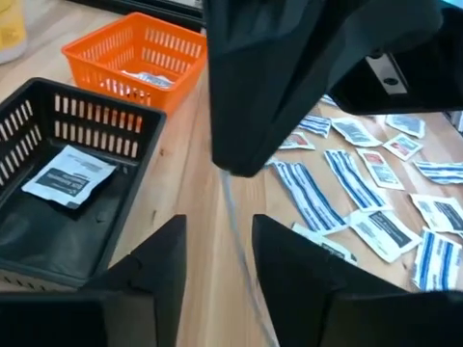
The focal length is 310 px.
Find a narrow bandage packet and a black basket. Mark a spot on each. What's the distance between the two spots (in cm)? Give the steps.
Narrow bandage packet: pixel (438, 254), depth ≈ 27.8 cm
Black basket: pixel (1, 234), depth ≈ 20.7 cm
Difference across the image ≈ 35.1 cm
Depth difference = 27.8 - 20.7 = 7.1 cm
Distance = √(difference across the image² + depth difference²) = √(35.1² + 7.1²) = 35.8 cm
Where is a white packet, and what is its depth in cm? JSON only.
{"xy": [73, 173], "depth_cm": 25.0}
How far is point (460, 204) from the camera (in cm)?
34.0
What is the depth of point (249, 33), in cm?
8.5
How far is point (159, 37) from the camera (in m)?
0.401
